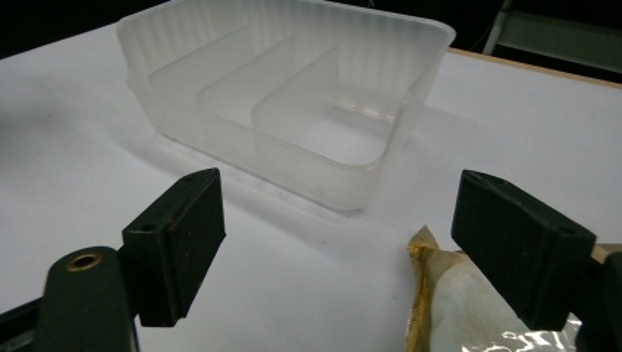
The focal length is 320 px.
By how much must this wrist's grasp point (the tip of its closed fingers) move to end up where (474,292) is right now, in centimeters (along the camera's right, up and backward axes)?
(6.9, -4.9, -3.8)

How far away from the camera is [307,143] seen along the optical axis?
0.924ft

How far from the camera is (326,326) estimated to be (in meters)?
0.17

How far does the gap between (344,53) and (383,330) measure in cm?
22.5

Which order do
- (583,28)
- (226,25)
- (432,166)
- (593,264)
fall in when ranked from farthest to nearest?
(583,28), (226,25), (432,166), (593,264)

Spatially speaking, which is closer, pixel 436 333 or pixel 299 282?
pixel 436 333

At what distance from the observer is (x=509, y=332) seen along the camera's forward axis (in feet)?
0.43

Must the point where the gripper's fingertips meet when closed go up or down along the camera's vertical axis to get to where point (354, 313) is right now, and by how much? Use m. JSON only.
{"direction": "down", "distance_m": 0.070}

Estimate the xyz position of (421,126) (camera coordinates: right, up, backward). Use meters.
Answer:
(0.104, 0.046, -0.298)

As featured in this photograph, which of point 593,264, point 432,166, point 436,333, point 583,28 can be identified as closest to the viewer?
point 593,264

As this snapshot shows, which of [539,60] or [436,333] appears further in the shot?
[539,60]

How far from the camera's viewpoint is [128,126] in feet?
0.98

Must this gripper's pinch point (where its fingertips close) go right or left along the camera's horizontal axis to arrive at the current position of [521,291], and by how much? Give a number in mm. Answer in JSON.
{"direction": "right", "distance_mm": 41}

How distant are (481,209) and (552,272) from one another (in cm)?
2.5

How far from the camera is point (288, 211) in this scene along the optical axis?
22.7 cm

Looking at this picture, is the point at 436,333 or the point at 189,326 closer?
the point at 436,333

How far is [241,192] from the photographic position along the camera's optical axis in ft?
0.79

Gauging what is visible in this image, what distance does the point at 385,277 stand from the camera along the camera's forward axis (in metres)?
0.19

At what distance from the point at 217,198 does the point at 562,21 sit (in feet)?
5.71

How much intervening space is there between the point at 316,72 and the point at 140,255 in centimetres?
22.7

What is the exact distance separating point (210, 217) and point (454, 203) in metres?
0.20

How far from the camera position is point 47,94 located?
0.34 metres

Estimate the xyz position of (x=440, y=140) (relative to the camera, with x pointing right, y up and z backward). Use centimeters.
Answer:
(11.6, 3.2, -28.3)

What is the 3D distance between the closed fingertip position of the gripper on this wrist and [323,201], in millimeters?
110

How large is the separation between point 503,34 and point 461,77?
137.1 cm

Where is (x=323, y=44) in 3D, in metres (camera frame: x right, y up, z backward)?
(0.012, 0.120, -0.291)

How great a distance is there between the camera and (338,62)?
29.1 cm
